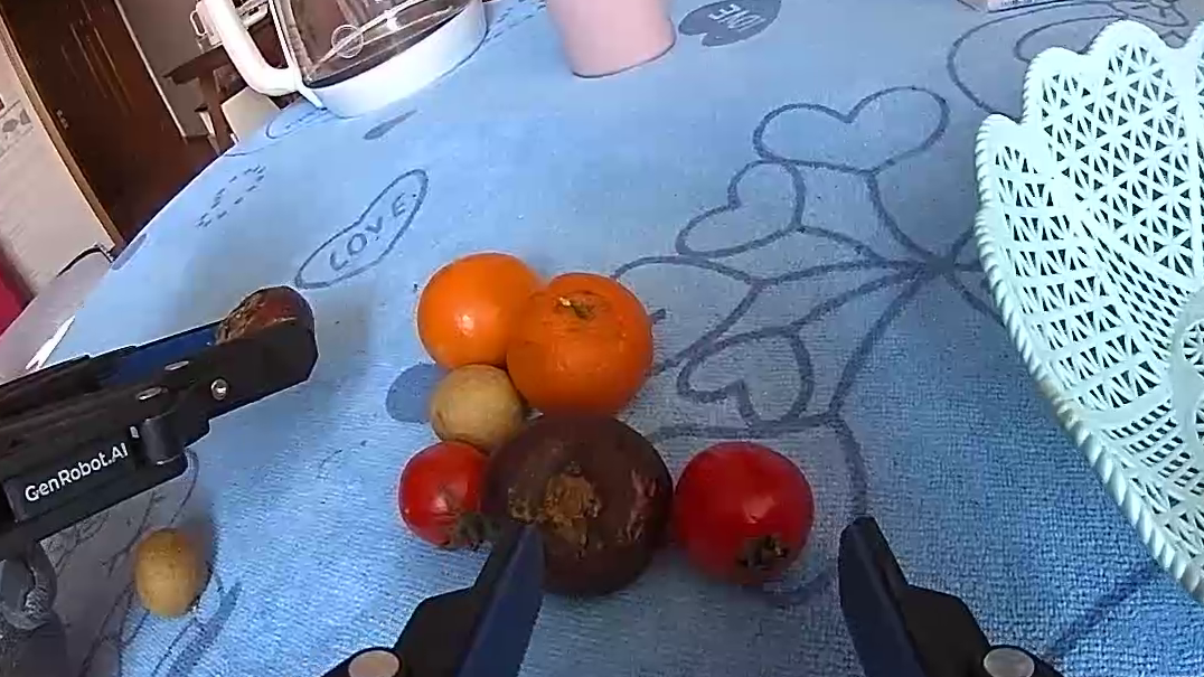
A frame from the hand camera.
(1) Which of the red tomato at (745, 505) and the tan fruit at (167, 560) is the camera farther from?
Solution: The tan fruit
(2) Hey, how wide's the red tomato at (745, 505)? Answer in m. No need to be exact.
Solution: 0.03 metres
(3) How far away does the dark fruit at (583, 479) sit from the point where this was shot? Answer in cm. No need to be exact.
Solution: 14 centimetres
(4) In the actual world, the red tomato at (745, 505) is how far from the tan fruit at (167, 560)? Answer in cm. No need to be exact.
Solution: 18 centimetres
